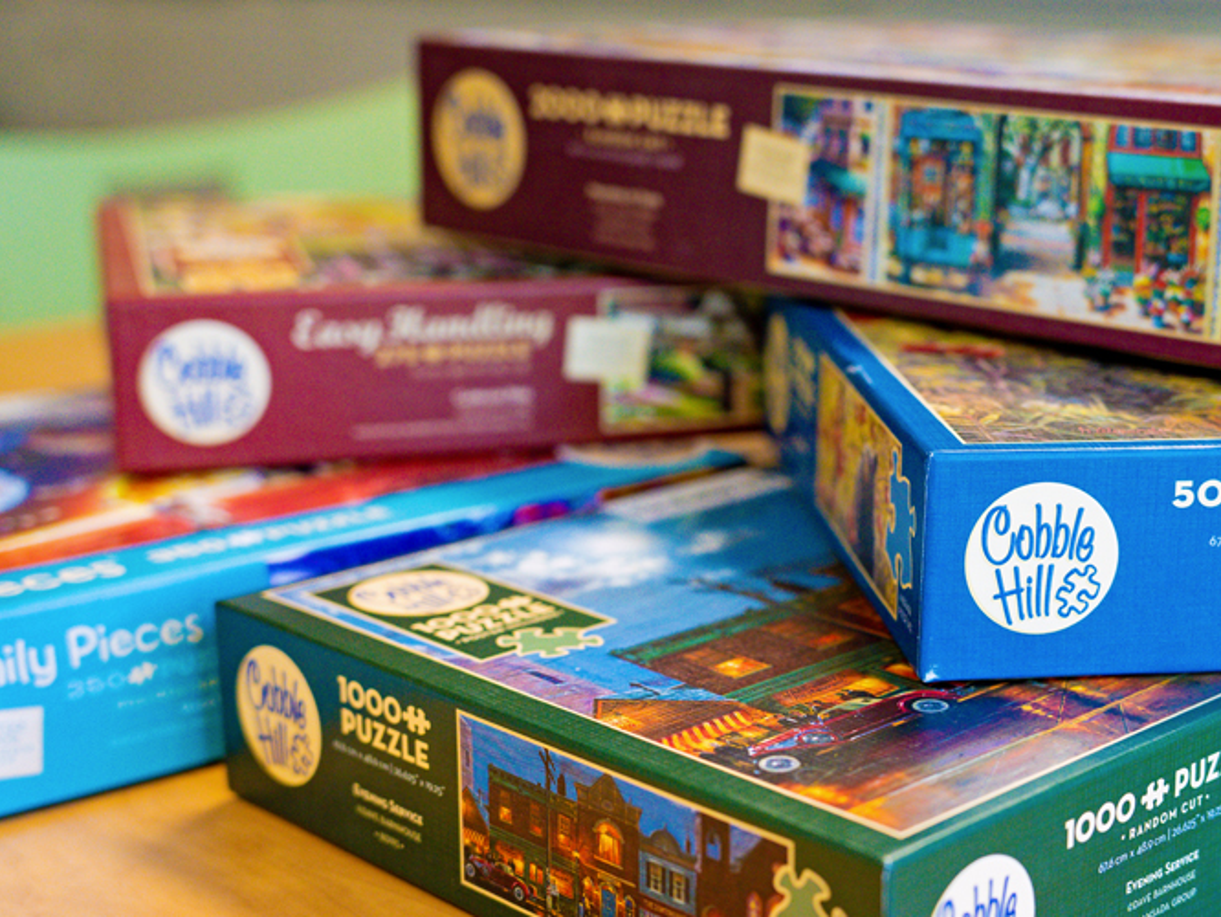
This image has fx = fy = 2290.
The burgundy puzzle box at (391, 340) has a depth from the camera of 66.8 centimetres.
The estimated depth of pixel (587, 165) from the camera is 69.8 centimetres.
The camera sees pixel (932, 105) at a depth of 61.2 centimetres.
